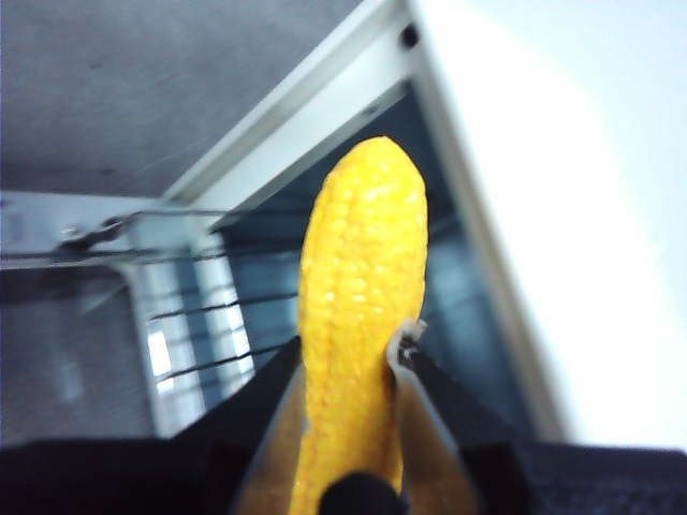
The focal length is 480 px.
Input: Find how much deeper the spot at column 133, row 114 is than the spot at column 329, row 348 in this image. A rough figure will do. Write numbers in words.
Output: eight inches
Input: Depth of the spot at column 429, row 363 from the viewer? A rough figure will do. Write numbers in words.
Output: four inches
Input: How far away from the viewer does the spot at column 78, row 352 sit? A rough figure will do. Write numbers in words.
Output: nine inches
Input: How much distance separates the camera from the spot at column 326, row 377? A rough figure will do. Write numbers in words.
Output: five inches
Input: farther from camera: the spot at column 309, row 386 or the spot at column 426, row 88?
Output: the spot at column 426, row 88
